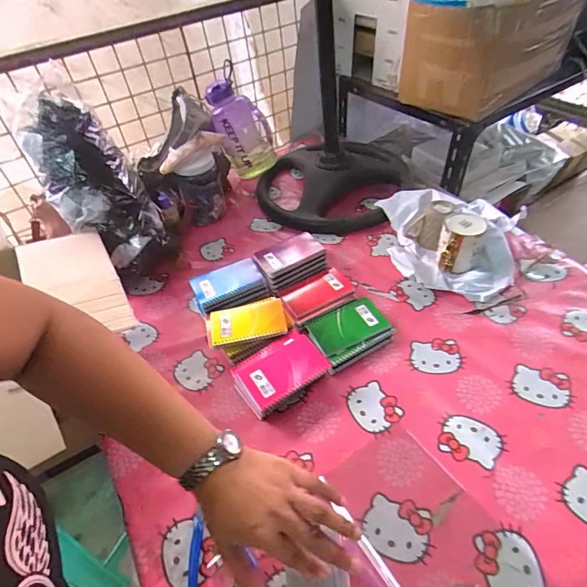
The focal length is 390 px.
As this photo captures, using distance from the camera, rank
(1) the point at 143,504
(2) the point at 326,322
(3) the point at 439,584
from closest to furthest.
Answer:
1. (3) the point at 439,584
2. (1) the point at 143,504
3. (2) the point at 326,322

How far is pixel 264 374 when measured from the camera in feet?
2.07

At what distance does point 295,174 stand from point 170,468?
2.946 feet

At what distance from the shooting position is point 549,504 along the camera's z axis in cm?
49.8

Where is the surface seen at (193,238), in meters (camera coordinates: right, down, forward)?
(-0.240, -0.131, 0.943)

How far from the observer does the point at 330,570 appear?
0.36 m

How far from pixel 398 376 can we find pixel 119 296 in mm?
479

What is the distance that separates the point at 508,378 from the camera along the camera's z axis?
0.62 meters

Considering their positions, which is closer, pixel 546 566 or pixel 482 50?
pixel 546 566

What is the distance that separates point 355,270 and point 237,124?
570 mm

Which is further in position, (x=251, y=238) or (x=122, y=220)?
(x=251, y=238)

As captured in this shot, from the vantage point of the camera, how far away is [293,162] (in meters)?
1.12

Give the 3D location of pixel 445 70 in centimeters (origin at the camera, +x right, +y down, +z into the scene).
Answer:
(32.8, -47.8, 84.7)

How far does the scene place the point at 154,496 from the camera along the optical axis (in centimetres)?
55.0

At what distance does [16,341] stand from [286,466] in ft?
0.86

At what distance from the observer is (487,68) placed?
2.657ft

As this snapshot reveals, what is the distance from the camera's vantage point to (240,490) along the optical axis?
0.36 m

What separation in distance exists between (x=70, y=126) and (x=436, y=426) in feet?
2.69

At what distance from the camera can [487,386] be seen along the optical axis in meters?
0.62

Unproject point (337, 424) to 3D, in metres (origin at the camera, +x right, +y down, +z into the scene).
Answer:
(0.068, 0.200, 0.602)

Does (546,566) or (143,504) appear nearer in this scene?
(546,566)

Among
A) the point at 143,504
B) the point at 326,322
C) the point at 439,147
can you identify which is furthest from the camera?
the point at 439,147

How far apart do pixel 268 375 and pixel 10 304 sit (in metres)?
0.38
